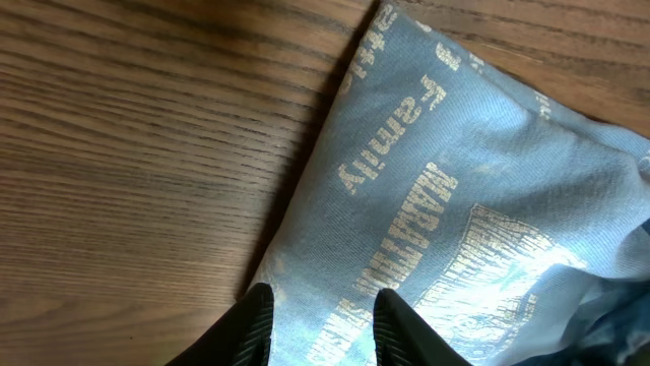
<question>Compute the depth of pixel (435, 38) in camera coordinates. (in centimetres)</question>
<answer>9.7 centimetres</answer>
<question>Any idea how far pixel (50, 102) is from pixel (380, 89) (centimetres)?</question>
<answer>10.5 centimetres</answer>
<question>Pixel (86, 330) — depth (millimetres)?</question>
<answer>185 millimetres</answer>
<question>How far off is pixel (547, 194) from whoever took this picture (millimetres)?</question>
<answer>113 millimetres</answer>
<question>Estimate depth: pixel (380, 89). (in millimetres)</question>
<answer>100 millimetres</answer>
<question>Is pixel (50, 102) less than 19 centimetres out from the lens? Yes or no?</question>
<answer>Yes</answer>
